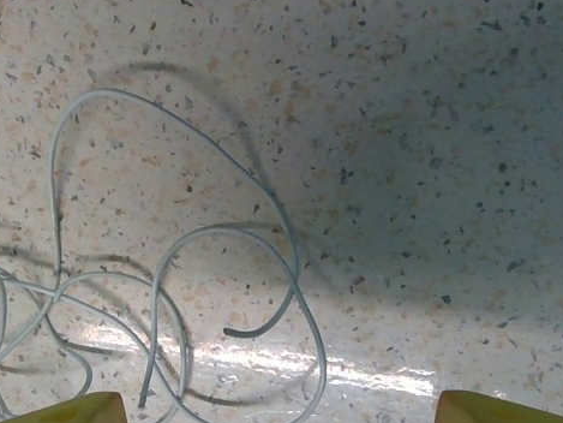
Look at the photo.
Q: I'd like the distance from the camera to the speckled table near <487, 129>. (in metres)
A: 0.131
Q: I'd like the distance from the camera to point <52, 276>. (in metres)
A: 0.157
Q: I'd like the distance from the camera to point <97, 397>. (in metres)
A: 0.084
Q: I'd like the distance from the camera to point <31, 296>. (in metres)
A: 0.155
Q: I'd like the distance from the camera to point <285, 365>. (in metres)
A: 0.147
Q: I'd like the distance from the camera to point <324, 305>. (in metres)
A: 0.143
